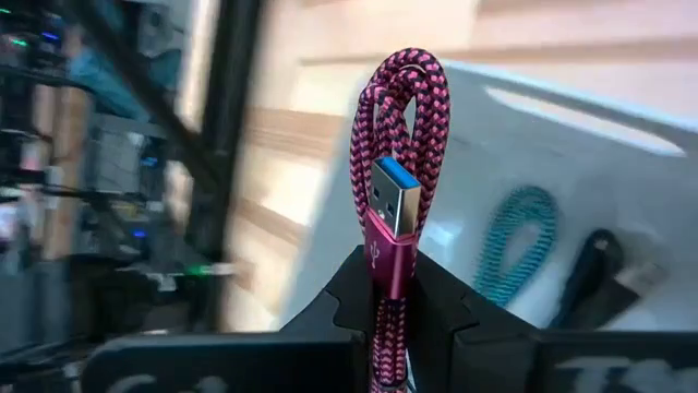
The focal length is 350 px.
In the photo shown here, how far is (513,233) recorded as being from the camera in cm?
17.1

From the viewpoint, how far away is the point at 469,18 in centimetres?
19.3

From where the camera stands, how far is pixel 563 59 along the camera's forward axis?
16.1cm

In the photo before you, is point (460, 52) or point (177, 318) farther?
point (177, 318)

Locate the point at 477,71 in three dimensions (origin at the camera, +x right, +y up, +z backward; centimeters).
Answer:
(6.7, 6.9, -18.8)

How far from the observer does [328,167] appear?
0.266 m

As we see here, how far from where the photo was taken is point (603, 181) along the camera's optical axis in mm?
148

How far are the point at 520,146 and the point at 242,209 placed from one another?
0.265 meters

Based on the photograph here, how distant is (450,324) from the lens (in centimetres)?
6.0

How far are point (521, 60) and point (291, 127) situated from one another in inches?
7.30

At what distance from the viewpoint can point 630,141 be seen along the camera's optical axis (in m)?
0.143

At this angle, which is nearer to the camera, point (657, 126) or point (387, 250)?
point (387, 250)

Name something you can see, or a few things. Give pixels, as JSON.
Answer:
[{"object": "red cable", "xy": [395, 186]}]

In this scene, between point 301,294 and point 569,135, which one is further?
point 301,294

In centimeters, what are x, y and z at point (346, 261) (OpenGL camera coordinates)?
(-0.2, -1.6, -9.4)

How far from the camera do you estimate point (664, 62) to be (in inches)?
5.37

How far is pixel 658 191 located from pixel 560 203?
0.034 metres

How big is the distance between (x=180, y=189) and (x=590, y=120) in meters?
0.444
